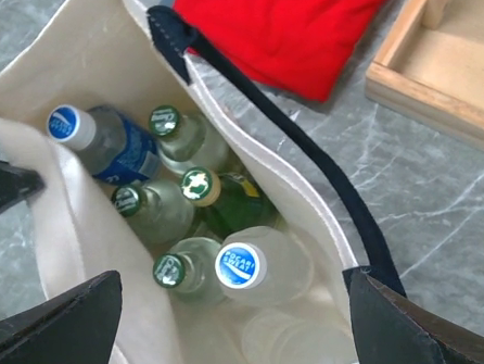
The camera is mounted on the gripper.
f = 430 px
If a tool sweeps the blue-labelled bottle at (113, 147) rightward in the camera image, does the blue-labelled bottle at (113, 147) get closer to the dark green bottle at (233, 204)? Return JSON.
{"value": "yes"}
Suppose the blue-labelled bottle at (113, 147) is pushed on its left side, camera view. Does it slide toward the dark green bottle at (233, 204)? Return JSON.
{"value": "yes"}
